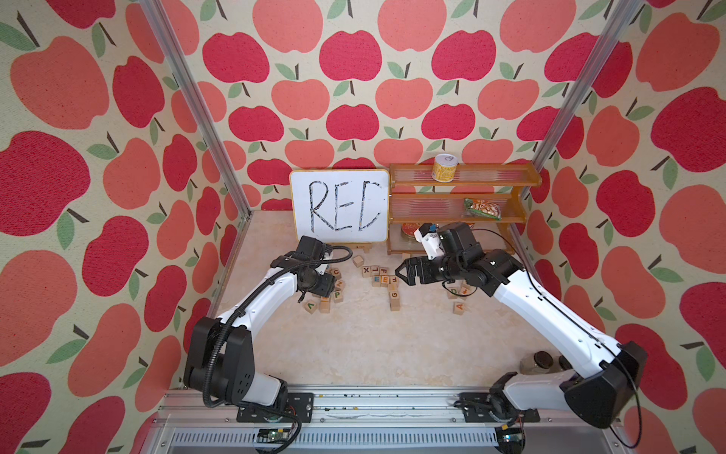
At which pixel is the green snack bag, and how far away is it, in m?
(484, 207), 0.955 m
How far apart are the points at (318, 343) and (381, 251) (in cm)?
41.1
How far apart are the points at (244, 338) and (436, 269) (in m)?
0.422
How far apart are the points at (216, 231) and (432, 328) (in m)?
0.846
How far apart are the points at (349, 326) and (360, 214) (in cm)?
39.2
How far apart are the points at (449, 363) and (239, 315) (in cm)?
64.1
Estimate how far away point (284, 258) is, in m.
0.644
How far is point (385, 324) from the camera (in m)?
0.908
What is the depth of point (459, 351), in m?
0.852
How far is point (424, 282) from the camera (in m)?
0.647
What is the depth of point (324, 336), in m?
0.890
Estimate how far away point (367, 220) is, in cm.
101.6
